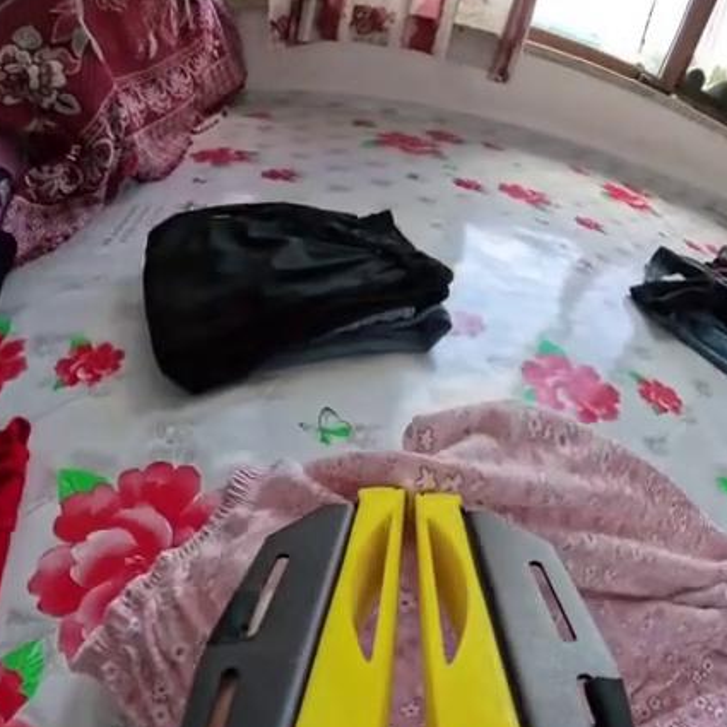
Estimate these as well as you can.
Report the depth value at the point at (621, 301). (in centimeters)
about 78.7 cm
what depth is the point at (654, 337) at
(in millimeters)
about 712 mm
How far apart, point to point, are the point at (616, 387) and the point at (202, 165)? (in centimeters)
about 90.6 cm
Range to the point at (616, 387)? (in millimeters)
about 586 mm
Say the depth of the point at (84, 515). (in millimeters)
about 350 mm
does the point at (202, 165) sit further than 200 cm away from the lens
no
